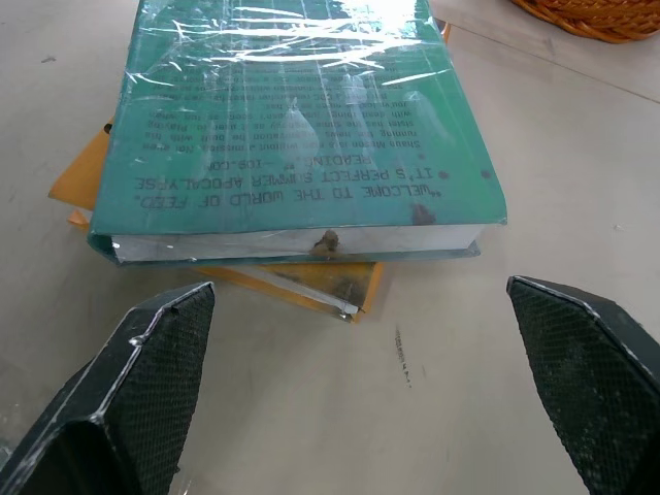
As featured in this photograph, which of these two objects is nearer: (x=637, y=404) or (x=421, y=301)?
(x=637, y=404)

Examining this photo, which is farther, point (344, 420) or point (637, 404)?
point (344, 420)

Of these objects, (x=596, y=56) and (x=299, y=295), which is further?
(x=596, y=56)

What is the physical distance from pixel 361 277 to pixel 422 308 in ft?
0.09

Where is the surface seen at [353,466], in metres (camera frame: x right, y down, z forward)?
(0.010, 0.077, 0.141)

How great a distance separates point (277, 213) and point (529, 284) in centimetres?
8.3

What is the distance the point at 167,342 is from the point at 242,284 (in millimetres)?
94

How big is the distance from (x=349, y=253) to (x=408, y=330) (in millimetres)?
40

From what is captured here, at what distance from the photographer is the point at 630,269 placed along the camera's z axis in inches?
7.97

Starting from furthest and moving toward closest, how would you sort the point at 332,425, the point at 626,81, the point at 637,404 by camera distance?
the point at 626,81, the point at 332,425, the point at 637,404

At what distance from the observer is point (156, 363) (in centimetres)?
6.9

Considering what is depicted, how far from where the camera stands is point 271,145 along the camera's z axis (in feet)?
0.51

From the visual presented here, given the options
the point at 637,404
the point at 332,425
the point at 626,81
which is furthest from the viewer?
the point at 626,81

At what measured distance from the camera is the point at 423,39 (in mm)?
206

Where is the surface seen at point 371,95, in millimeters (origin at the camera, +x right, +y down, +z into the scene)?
(21, -67, 177)

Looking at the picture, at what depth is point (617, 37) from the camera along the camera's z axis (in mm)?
335

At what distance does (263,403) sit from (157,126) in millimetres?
112

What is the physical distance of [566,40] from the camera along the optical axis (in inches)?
12.94

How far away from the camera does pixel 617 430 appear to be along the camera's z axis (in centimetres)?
6.4

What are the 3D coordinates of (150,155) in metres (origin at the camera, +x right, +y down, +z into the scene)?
(-0.064, -0.034, 0.148)

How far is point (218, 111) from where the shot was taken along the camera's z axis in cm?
16.1

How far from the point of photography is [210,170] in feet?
0.48

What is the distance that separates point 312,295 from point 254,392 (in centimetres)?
4.4
